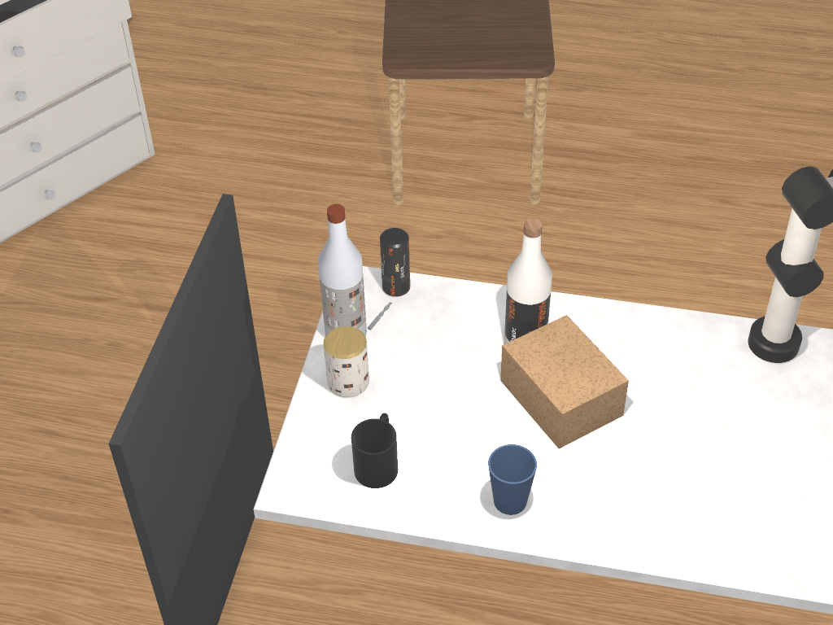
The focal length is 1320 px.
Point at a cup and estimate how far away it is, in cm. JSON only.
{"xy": [512, 471], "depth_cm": 213.2}
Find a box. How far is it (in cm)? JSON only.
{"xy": [563, 381], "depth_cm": 219.2}
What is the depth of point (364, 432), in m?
2.16
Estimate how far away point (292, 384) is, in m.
3.23
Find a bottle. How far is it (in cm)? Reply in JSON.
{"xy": [528, 286], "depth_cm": 220.9}
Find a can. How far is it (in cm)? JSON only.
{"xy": [346, 361], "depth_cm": 222.6}
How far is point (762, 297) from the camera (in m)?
3.40
